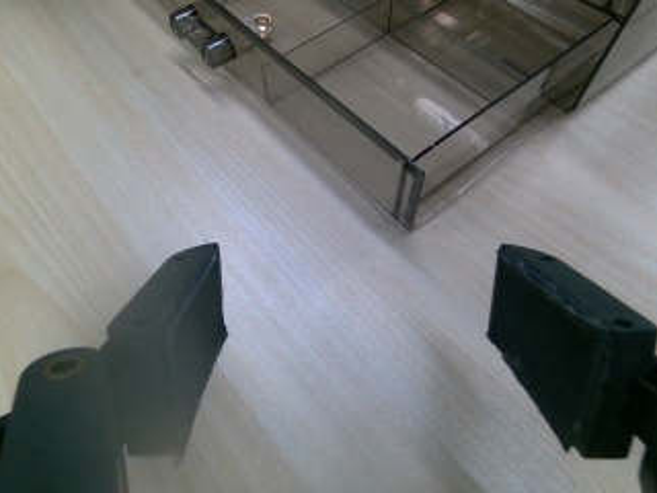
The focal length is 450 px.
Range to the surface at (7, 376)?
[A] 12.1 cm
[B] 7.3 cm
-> [A] 12.1 cm
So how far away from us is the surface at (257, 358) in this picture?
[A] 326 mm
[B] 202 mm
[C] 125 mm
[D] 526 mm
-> [C] 125 mm
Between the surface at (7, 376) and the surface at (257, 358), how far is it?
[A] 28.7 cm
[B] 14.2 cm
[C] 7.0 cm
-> [C] 7.0 cm
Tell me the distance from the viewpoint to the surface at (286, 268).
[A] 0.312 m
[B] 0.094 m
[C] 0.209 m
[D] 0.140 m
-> [D] 0.140 m
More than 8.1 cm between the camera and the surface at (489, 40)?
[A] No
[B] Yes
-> [B] Yes
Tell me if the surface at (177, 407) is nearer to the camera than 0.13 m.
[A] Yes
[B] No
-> [A] Yes
